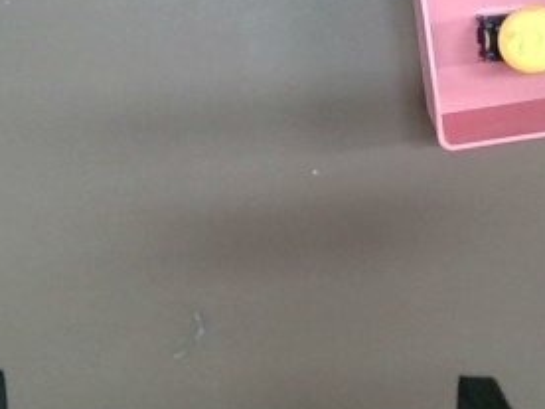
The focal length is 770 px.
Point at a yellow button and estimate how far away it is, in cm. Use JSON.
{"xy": [532, 34], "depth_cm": 43.6}
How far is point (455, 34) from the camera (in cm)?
51.8
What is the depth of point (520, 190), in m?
0.538
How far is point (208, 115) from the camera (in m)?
0.526
